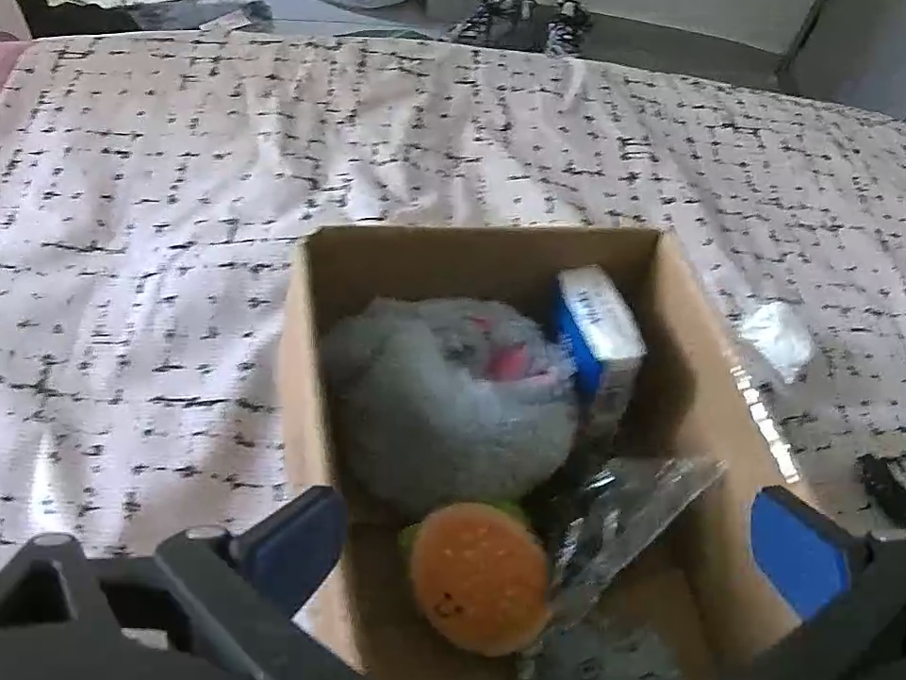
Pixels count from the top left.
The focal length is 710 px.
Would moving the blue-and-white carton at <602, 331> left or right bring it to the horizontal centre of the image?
Left.

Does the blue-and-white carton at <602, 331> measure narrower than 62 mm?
Yes.

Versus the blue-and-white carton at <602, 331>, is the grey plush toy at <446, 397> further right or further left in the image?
Left.

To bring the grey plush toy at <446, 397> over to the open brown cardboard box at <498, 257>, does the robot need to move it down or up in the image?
Up.

